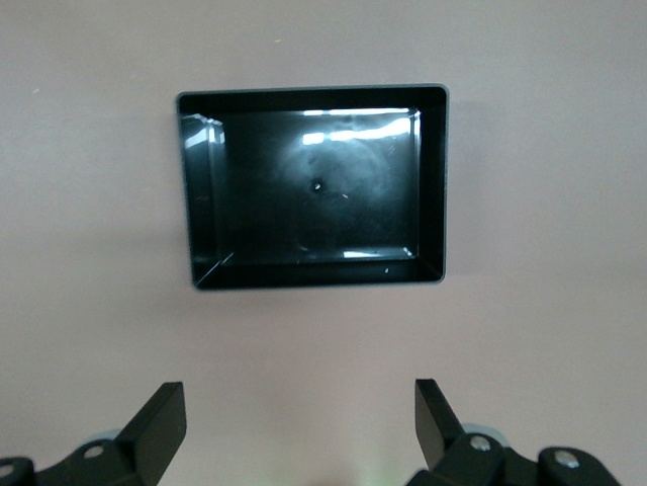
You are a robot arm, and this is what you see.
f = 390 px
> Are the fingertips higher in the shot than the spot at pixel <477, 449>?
Yes.
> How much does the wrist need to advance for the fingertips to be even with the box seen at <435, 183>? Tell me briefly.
About 36.1 cm along the axis.
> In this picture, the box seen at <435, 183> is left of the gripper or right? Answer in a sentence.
It's right for the box seen at <435, 183>.
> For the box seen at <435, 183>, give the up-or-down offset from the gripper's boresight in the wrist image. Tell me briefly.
9.8 cm up.
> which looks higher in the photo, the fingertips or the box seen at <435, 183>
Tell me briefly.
In the photo, the box seen at <435, 183> appears higher than the fingertips.
